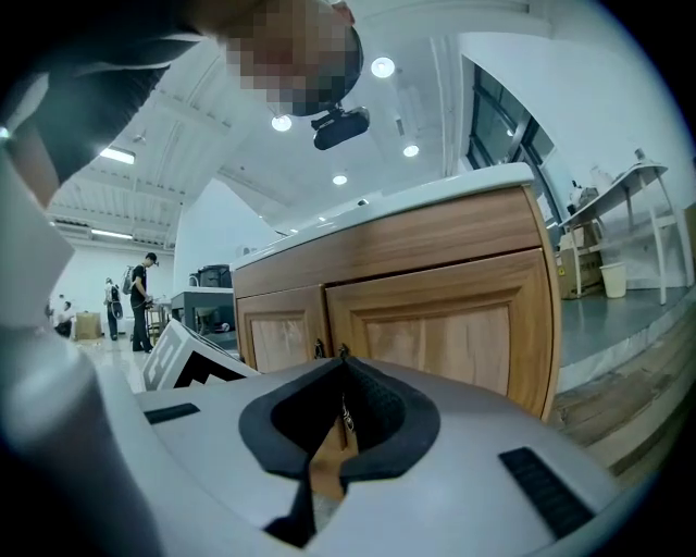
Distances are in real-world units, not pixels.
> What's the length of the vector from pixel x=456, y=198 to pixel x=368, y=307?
Roughly 0.6 ft in a straight line.
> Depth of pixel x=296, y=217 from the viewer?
Maybe 27.1 ft.
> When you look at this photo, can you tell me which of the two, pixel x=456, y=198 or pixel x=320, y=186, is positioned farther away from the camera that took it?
Pixel x=320, y=186 is further.
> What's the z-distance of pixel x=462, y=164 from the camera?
Depth: 14.5 ft.
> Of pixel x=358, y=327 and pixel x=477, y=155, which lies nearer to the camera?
That's pixel x=358, y=327.
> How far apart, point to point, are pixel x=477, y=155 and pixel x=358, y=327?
About 21.2 ft, straight-line.
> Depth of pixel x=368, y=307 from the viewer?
0.7 ft from the camera.
